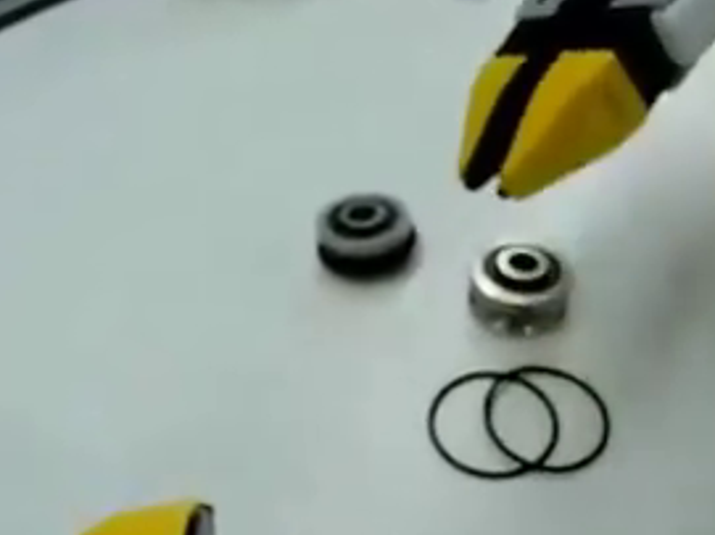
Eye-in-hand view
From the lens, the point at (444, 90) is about 39.5 centimeters away.
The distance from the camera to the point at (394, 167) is 31.2 centimeters.
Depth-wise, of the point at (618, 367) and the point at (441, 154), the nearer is the point at (618, 367).
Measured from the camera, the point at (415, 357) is 20.6 centimeters away.
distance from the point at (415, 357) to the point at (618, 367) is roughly 7.6 centimeters
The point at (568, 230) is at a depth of 25.5 centimeters.
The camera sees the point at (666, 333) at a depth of 19.8 centimeters.
